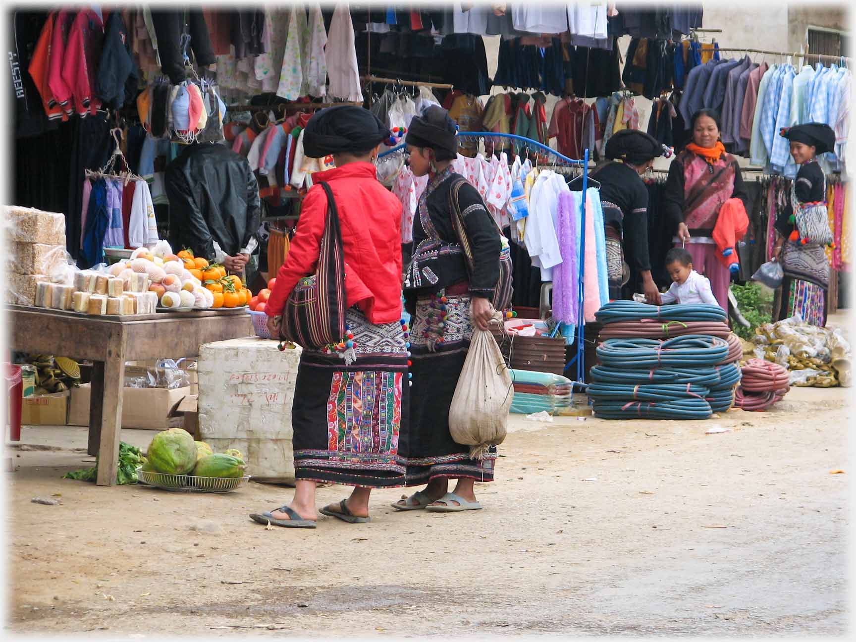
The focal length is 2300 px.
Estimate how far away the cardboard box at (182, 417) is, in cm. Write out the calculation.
Endpoints: (195, 394), (195, 439)
Actual span ~ 28.8 cm
Span in the image = 439 - 394 = 45 px
Distance from the camera = focal length * actual span / span in the image = 2300 * 28.8 / 45 = 1472.0 cm
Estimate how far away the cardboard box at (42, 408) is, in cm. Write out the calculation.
Endpoints: (22, 408), (68, 408)
Actual span ~ 31.3 cm
Span in the image = 68 - 22 = 46 px
Distance from the camera = focal length * actual span / span in the image = 2300 * 31.3 / 46 = 1565.0 cm
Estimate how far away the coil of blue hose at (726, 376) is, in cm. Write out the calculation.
Endpoints: (710, 387), (738, 362)
Actual span ~ 31.0 cm
Span in the image = sqrt((738 - 710)**2 + (387 - 362)**2) = 38 px
Distance from the camera = focal length * actual span / span in the image = 2300 * 31.0 / 38 = 1876.3 cm
